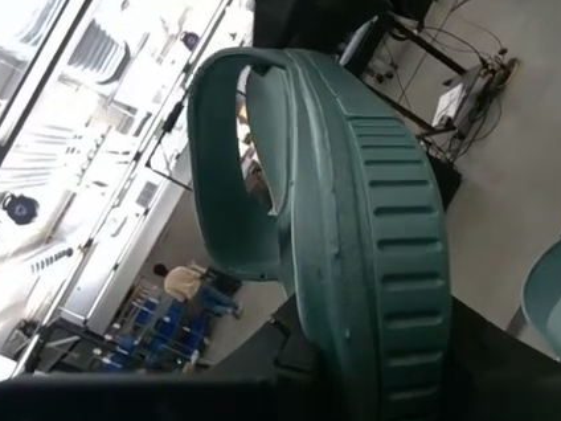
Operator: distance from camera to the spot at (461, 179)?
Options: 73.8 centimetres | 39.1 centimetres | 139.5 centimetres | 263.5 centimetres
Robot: 263.5 centimetres
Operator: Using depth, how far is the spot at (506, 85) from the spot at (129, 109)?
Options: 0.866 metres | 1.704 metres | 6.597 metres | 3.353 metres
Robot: 3.353 metres
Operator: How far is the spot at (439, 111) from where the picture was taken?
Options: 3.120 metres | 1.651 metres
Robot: 3.120 metres
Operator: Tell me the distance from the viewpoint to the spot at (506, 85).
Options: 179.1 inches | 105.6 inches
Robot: 105.6 inches
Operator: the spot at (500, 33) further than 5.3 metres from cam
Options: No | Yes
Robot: No
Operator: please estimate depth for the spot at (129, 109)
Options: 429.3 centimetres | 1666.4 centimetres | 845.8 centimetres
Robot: 429.3 centimetres
